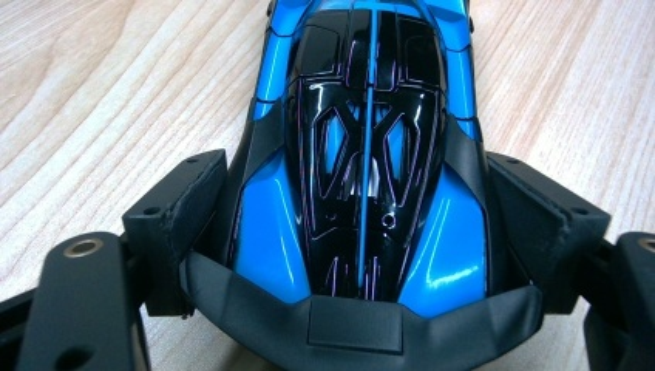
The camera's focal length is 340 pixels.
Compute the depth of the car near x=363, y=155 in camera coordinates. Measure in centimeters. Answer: 7.2 centimeters
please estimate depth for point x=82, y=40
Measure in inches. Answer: 5.3 inches
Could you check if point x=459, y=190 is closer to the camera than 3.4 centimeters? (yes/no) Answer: no
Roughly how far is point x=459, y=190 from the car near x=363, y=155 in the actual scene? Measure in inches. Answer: 0.9 inches
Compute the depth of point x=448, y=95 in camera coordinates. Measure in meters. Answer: 0.086 meters
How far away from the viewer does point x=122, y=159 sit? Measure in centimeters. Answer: 11.2 centimeters
